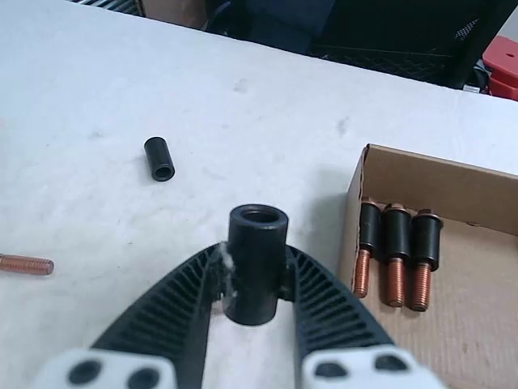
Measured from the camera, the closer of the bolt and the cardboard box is the bolt.
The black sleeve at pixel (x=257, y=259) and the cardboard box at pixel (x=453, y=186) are 19.0 centimetres apart.
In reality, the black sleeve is 2.2 centimetres wide.
